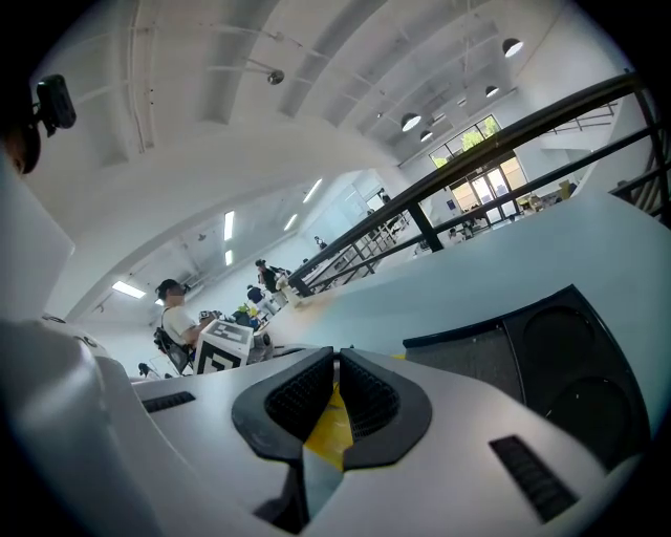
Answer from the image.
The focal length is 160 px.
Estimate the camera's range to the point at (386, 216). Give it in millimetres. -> 788 millimetres
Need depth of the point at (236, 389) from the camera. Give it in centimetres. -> 5 centimetres
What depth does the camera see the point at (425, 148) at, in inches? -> 181 inches
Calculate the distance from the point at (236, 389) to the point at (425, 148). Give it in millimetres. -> 7238 millimetres
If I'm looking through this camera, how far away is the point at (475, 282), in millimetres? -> 319 millimetres
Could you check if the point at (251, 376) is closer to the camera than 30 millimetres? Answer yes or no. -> no
